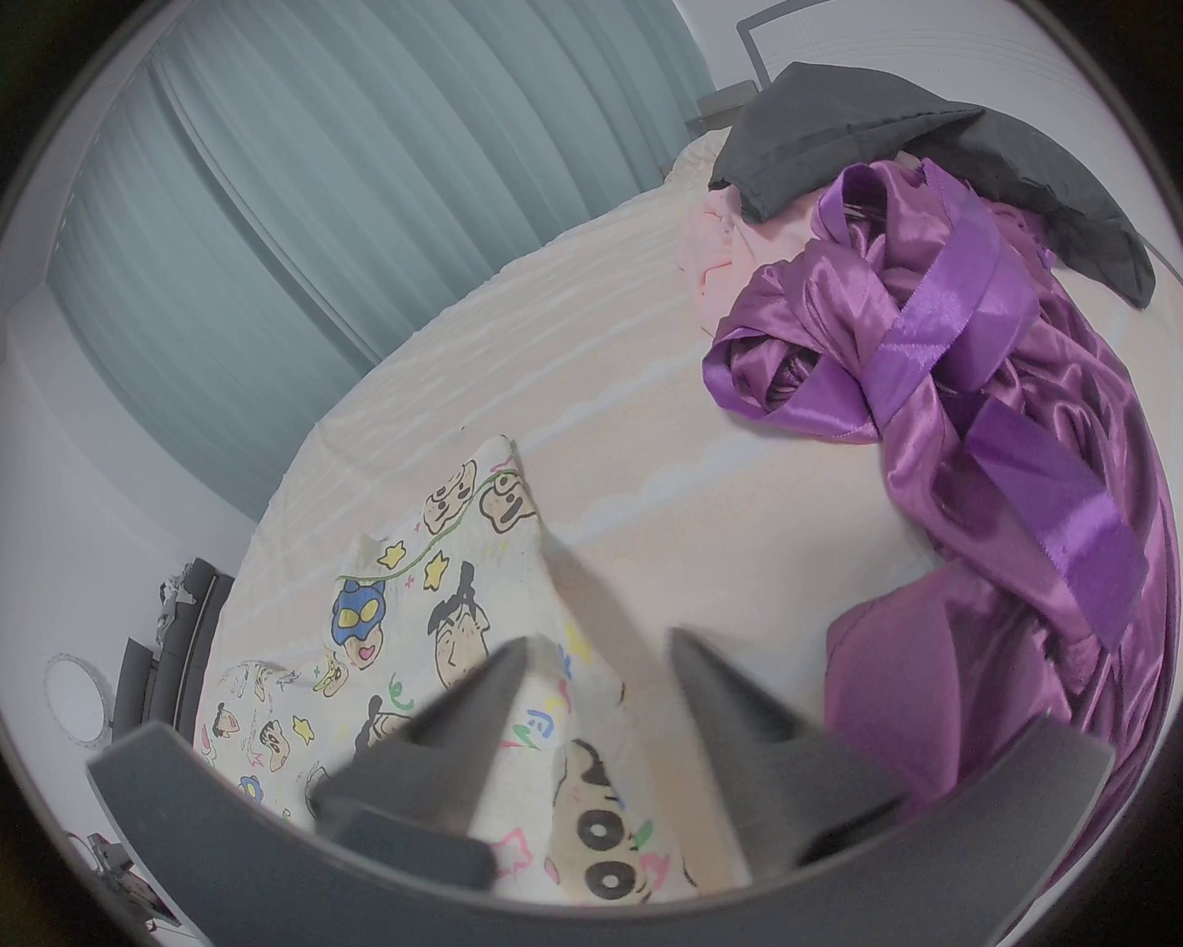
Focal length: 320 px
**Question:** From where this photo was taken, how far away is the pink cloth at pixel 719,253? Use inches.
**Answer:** 6.4 inches

